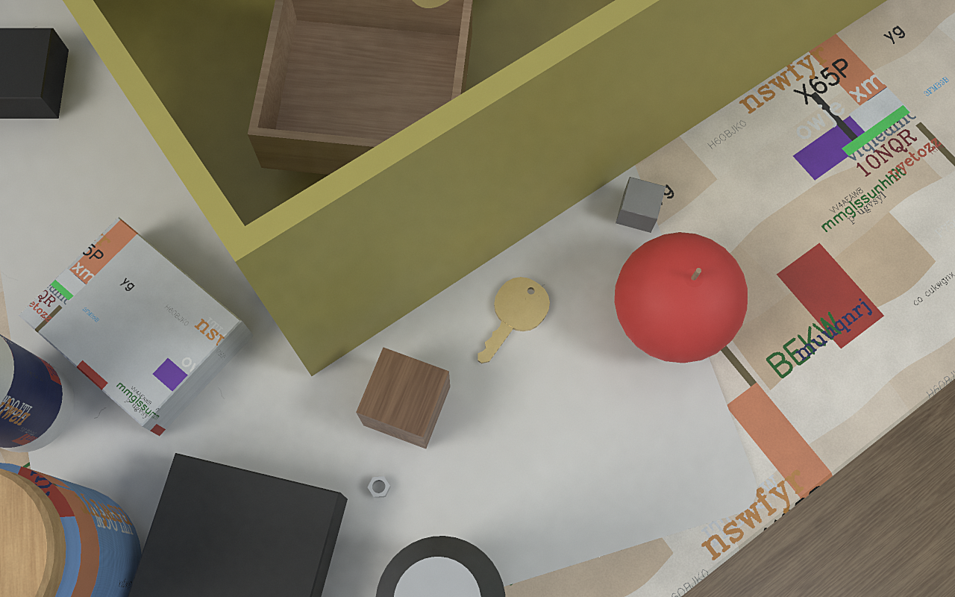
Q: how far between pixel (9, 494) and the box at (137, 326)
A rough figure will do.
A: Just about 5 inches.
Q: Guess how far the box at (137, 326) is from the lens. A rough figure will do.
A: 19 inches from the camera.
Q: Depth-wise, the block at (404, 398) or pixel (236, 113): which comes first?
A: Closer: the block at (404, 398)
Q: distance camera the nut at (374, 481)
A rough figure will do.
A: I'd say 19 inches.
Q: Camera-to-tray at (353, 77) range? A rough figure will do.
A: About 20 inches.
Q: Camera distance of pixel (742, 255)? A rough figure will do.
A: It's about 20 inches away.
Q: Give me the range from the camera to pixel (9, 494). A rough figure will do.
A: Approximately 15 inches.
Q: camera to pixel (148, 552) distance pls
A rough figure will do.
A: That's 17 inches.
